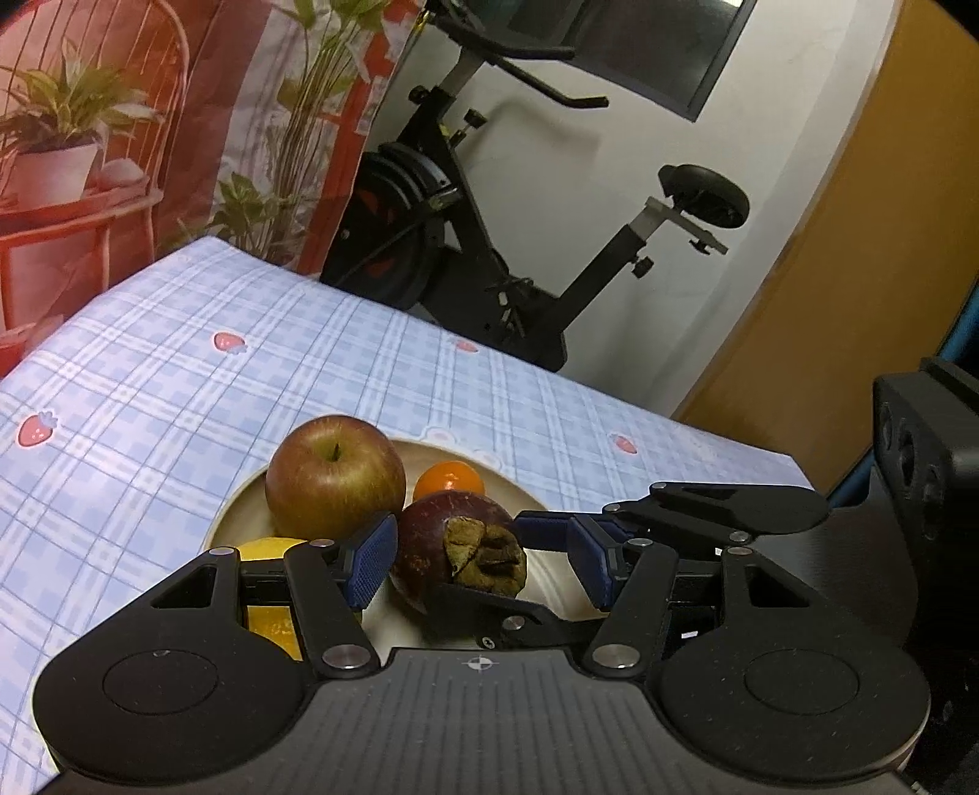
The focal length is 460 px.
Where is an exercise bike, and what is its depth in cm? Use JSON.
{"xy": [389, 255], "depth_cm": 108.5}
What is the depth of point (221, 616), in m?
0.063
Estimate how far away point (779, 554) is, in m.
0.124
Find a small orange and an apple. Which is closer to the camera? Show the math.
Small orange: at (450, 476), depth ≈ 22.9 cm
Apple: at (335, 470), depth ≈ 16.7 cm
Depths: 16.7 < 22.9
Closer: apple
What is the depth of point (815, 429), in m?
0.586
